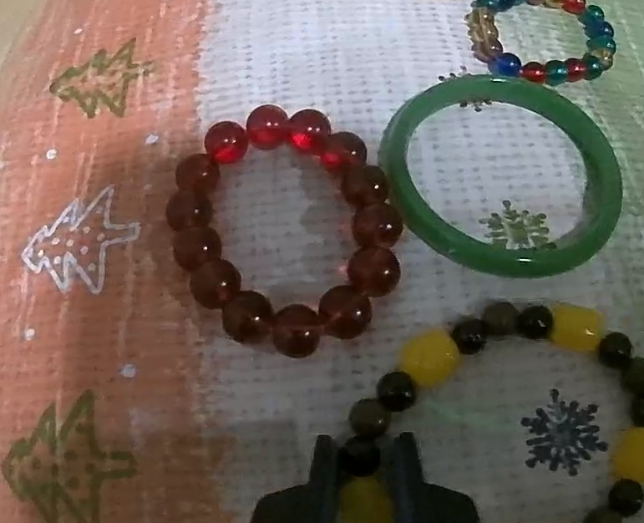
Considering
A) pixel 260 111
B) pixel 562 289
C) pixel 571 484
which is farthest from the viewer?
pixel 260 111

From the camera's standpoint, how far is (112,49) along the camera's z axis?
0.596ft

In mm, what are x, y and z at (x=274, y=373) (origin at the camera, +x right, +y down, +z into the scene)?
(-12, 27, 123)

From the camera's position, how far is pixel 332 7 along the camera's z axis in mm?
183

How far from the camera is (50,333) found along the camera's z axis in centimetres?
13.1

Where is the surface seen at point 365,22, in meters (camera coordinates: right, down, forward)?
(0.015, -0.091, 0.179)

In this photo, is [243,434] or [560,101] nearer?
[243,434]

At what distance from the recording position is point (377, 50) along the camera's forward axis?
0.563 ft

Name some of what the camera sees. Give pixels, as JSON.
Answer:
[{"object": "green bangle", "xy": [501, 189]}, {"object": "small multicoloured bead bracelet", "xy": [543, 34]}, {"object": "red bead bracelet", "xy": [284, 231]}]

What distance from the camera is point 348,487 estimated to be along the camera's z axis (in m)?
0.11

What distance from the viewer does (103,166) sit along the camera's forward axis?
0.511 feet

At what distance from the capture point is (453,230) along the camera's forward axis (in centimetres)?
13.7

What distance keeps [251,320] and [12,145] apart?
0.12m

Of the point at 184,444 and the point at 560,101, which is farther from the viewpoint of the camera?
the point at 560,101

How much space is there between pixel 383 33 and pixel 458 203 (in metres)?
0.08

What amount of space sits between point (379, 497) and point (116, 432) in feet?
0.22

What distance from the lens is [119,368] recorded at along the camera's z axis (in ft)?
0.41

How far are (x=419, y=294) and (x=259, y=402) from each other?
0.161 feet
